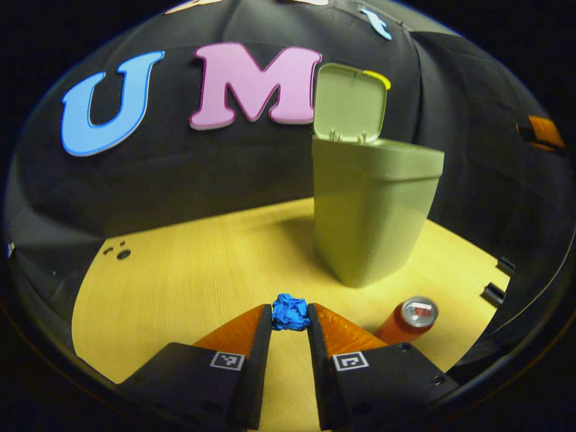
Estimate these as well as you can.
In the real scene, pixel [332, 329] and pixel [160, 284] are separated by 39.0 centimetres, point to point.
The z-distance from the camera to pixel [332, 329] is 9.1 centimetres.
The picture puts pixel [206, 160] at a depth of 45.9 centimetres.
Looking through the camera, pixel [192, 266] is about 38.4 centimetres away.
